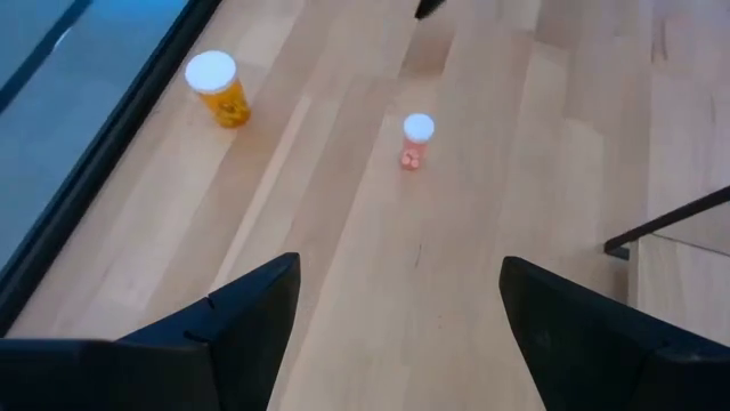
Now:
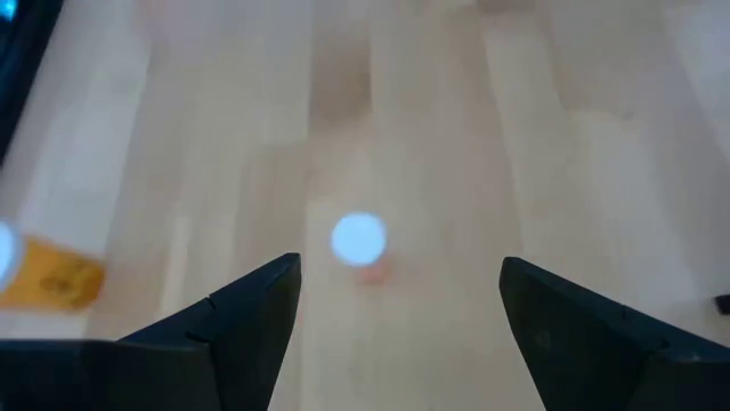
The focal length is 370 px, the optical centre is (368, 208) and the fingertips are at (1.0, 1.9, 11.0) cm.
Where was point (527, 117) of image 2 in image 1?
[538, 112]
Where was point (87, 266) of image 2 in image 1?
[246, 105]
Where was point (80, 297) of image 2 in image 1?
[238, 119]
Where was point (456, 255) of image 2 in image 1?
[465, 173]
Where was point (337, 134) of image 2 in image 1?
[414, 82]
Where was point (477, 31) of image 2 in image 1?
[527, 50]
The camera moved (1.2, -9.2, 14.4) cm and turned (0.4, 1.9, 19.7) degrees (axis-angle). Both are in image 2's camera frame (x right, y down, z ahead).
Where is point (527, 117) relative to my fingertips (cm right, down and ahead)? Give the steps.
Same point in image 1: (538, 112)
Lens distortion: small
Without the rotation = (538, 112) rotated by (-0.4, -1.9, -19.7) degrees = (482, 67)
Parallax in y = 67 - 117 = -50 px
Pixels from centre = 67 - 208 = -141 px
Depth = (focal length * move down - pixels from centre * move ahead) / parallax = (370 * (-9.2) - (-141) * 14.4) / (-50) = (-3404 - (-2030.4)) / (-50) = -1373.6 / (-50) = 27.5 cm
Right of the camera = (x - centre x) * depth / focal length = (527 - 368) * 27.5 / 370 = 11.8 cm
Down from the camera = (y - centre y) * depth / focal length = (117 - 208) * 27.5 / 370 = -6.8 cm
From the fingertips = (right, down, depth) - fingertips = (11.8, -6.8, 27.5) - (1.0, 1.9, 11.0) = (10.8, -8.7, 16.5) cm
Is that point where the fingertips would close? no
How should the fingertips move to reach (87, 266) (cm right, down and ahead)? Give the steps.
Same point in image 1: (246, 105)
Lens distortion: small
Without the rotation = (246, 105) rotated by (-0.4, -1.9, -19.7) degrees = (205, 156)
Parallax in x = 205 - 87 = 118 px
Pixels from centre = 205 - 368 = -163 px
Depth = (focal length * move right - pixels from centre * move ahead) / parallax = (370 * 1.2 - (-163) * 14.4) / 118 = (444 - (-2347.2)) / 118 = 2791.2 / 118 = 23.7 cm
Right of the camera: about -18.3 cm
Down from the camera: about 3.7 cm
From the fingertips = (right, down, depth) - fingertips = (-18.3, 3.7, 23.7) - (1.0, 1.9, 11.0) = (-19.3, 1.8, 12.7) cm
Is that point where the fingertips would close? no
